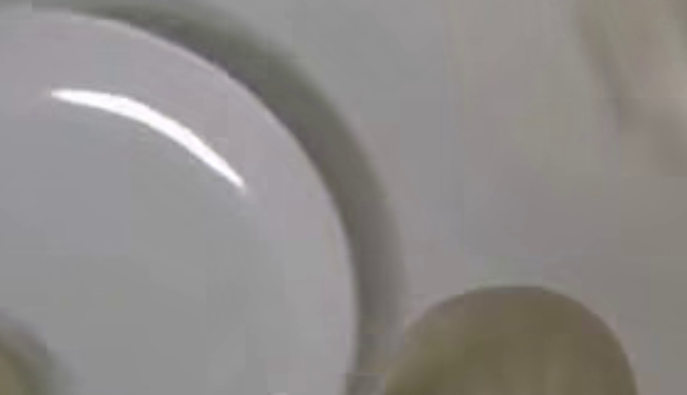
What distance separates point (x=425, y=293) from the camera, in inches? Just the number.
19.2
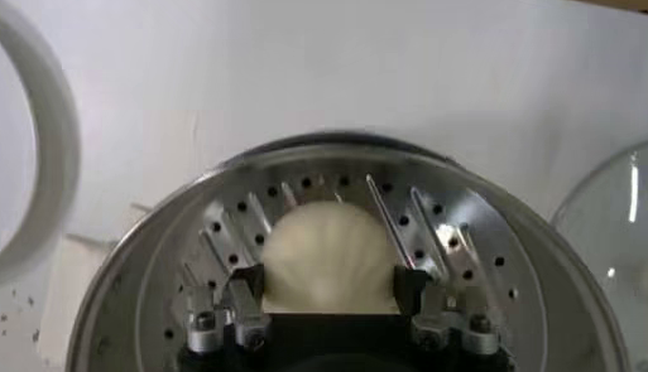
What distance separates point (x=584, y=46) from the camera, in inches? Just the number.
15.4
